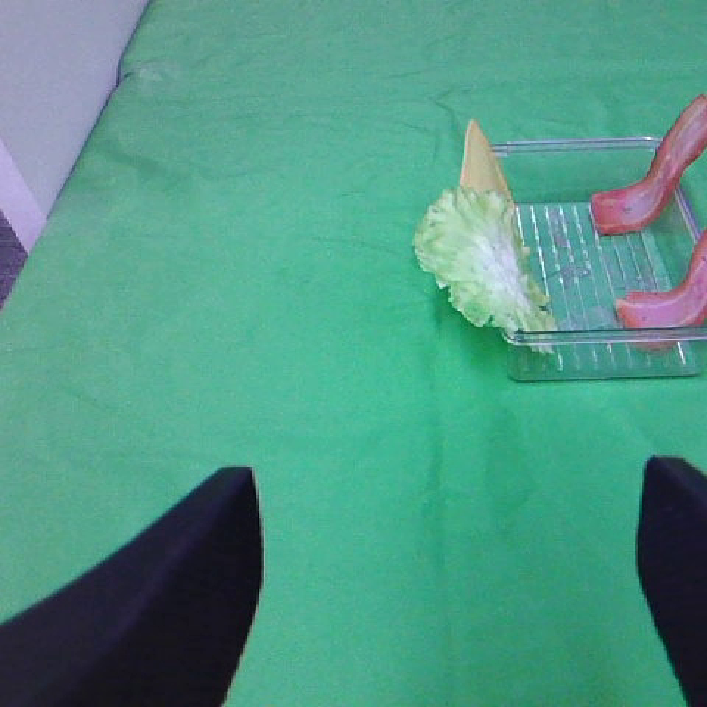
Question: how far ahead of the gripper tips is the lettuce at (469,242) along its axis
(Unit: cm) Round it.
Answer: Estimated 33 cm.

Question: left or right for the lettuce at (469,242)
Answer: Should be right.

